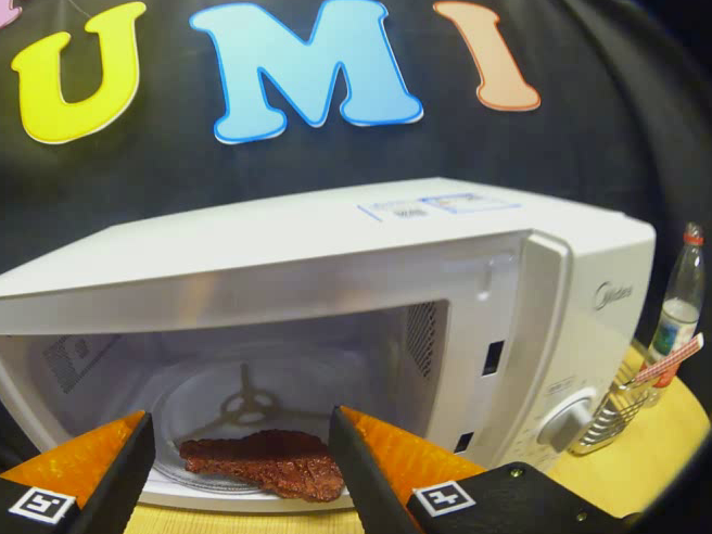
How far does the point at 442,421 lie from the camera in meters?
0.165

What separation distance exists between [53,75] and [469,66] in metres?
0.765

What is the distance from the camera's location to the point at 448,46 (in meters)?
0.512

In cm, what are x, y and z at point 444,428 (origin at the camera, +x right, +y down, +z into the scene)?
(5.3, 9.4, 16.8)

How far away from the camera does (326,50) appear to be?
48.2 centimetres

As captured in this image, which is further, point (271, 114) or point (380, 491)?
point (271, 114)

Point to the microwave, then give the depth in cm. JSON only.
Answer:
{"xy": [297, 307], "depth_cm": 11.5}

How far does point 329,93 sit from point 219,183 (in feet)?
0.801

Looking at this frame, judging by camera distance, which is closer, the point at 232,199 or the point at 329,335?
the point at 329,335

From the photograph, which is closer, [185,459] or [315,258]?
[315,258]

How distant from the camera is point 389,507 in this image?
0.077 m

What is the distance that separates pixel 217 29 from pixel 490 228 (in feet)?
1.927

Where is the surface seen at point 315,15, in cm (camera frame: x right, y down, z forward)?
(-2.0, -48.7, 46.1)

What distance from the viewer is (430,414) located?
0.541 ft

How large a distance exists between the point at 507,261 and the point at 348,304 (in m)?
0.065

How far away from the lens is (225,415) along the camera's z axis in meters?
0.269

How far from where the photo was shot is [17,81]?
0.357 m

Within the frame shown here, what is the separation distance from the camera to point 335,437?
0.136 meters
